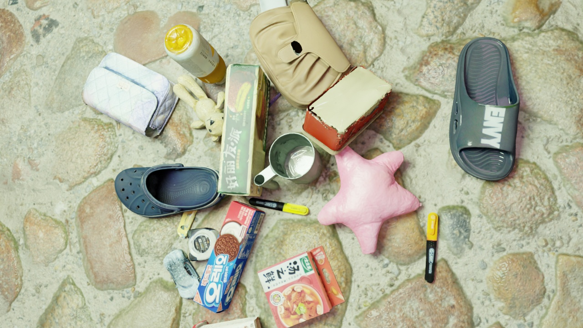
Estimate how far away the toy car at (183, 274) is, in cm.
83.6
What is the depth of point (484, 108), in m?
0.688
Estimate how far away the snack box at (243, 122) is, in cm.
79.6
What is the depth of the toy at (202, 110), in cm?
86.6
